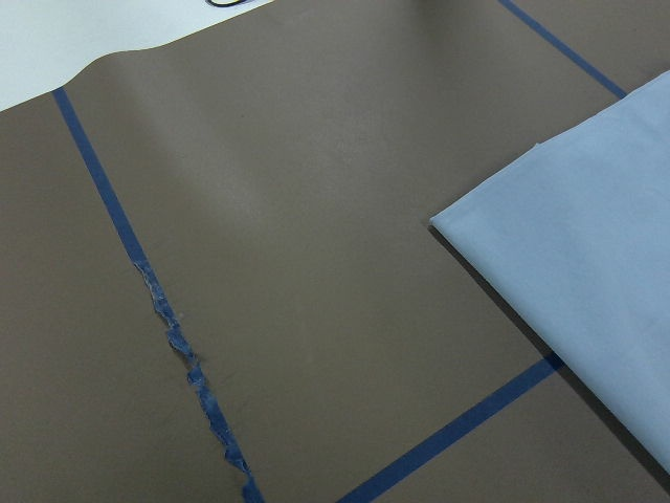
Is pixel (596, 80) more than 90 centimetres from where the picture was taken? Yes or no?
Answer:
no
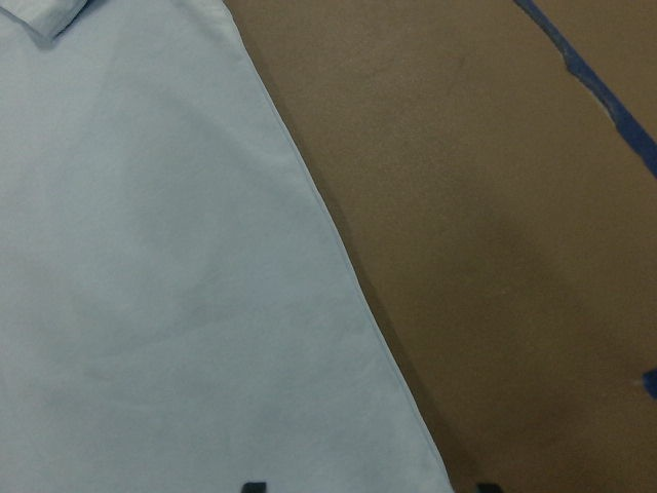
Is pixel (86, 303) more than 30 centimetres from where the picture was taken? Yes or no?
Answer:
no
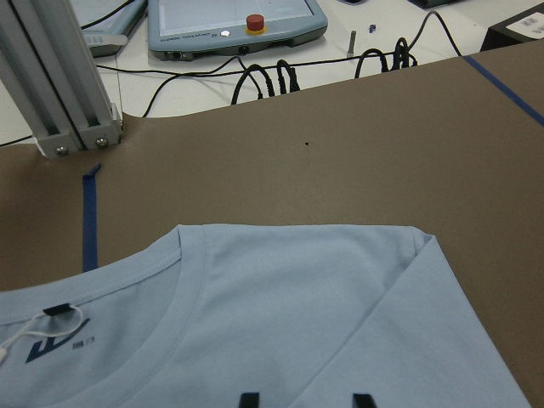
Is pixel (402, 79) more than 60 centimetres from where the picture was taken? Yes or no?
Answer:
no
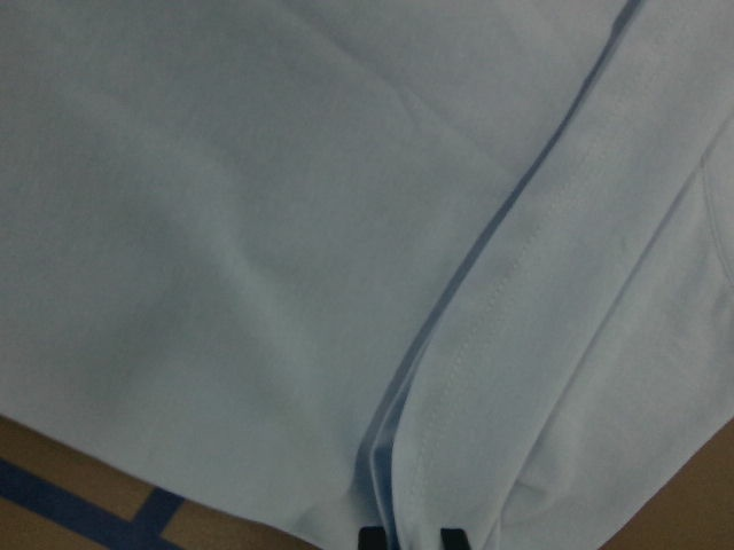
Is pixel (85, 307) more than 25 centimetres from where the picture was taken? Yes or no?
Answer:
no
